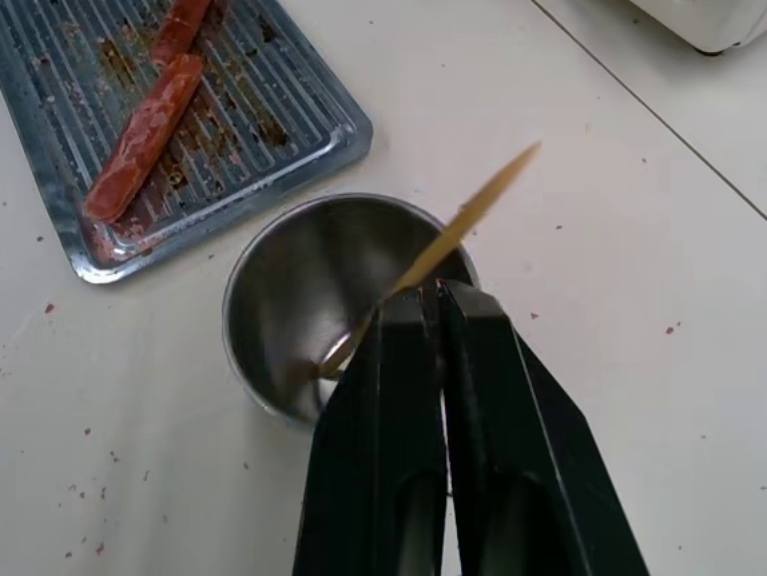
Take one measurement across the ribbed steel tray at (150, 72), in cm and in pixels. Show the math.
Physical size ≈ 15.2 cm
Edge pixels: (19, 131), (284, 13)
Size in the image = √((284 − 19)² + (131 − 13)²) = 290 px
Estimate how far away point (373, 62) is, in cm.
30.3
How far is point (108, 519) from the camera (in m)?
0.192
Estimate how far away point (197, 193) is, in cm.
25.0
